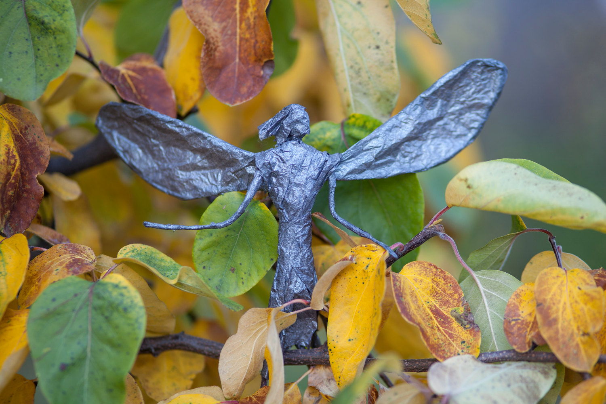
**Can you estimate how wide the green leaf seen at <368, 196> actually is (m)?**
0.060

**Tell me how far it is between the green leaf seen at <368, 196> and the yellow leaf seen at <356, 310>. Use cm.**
8.0

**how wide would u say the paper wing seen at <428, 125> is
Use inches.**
1.3

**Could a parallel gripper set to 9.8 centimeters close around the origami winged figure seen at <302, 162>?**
no

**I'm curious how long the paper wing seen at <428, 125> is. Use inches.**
3.9

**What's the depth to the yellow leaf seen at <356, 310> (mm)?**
202

